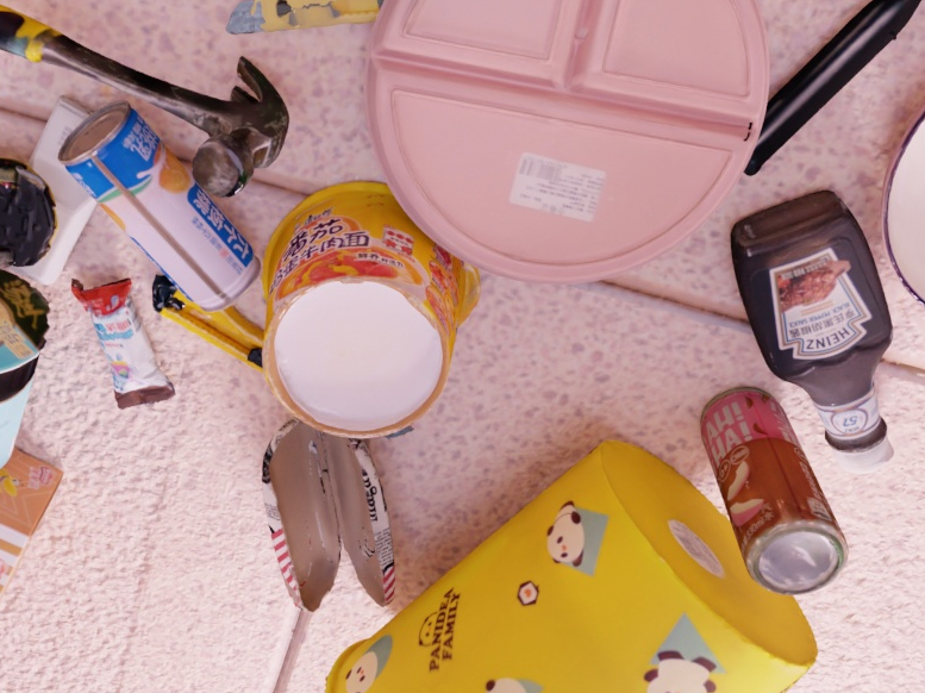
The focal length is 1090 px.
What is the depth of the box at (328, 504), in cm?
76.7
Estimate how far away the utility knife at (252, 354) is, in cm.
74.4
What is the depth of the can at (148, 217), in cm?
66.3
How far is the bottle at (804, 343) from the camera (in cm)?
69.4
